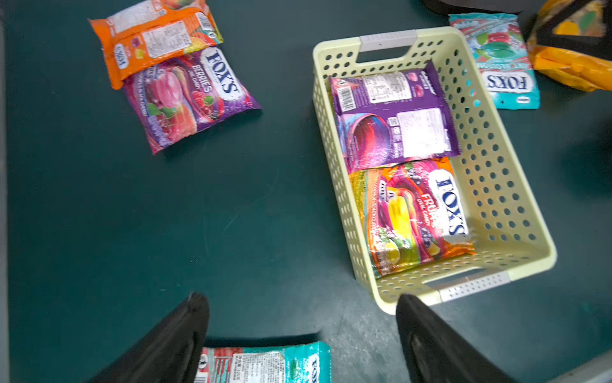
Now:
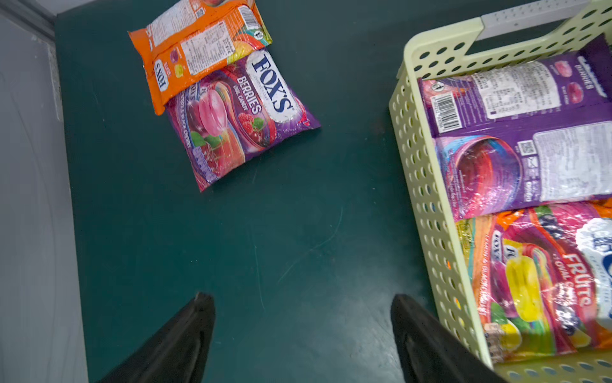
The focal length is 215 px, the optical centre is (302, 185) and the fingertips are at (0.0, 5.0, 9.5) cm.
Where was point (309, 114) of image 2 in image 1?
[252, 98]
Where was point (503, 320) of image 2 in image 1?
[387, 240]
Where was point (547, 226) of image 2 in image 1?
[411, 176]
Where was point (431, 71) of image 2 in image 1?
[337, 72]
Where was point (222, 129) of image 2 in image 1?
[177, 103]
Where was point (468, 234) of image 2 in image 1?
[363, 181]
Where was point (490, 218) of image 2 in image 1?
[377, 171]
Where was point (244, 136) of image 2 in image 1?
[196, 109]
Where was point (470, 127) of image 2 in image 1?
[361, 108]
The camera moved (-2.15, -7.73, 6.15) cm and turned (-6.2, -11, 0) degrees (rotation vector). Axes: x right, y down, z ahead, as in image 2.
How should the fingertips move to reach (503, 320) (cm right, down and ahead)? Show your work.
Match in image 1: (387, 240)
Lens distortion: small
Without the rotation = (387, 240) rotated by (6.2, 11, 0) degrees = (437, 220)
Parallax in y = 220 - 320 = -100 px
Pixels from centre = 220 - 185 = 35 px
Depth = (focal length × move down - pixels from centre × move ahead) / parallax = (215 × (-7.73) - 35 × 6.15) / (-100) = (-1661.95 - 215.25) / (-100) = -1877.2 / (-100) = 18.8 cm
Right of the camera ≈ 17.7 cm
Down from the camera ≈ 11.1 cm
Offset = (right, down, depth) - fingertips = (17.7, 11.1, 18.8) - (0.0, 5.0, 9.5) = (17.7, 6.1, 9.3) cm
Is that point where the fingertips would close? no
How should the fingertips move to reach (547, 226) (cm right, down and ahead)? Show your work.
Match in image 1: (411, 176)
Lens distortion: small
Without the rotation = (411, 176) rotated by (6.2, 11, 0) degrees = (471, 150)
Parallax in x = 471 - 547 = -76 px
Pixels from centre = 471 - 302 = 169 px
Depth = (focal length × move right - pixels from centre × move ahead) / parallax = (215 × (-2.15) - 169 × 6.15) / (-76) = (-462.25 - 1039.35) / (-76) = -1501.6 / (-76) = 19.8 cm
Right of the camera ≈ 22.6 cm
Down from the camera ≈ 3.5 cm
Offset = (right, down, depth) - fingertips = (22.6, 3.5, 19.8) - (0.0, 5.0, 9.5) = (22.6, -1.5, 10.3) cm
Is that point where the fingertips would close? no
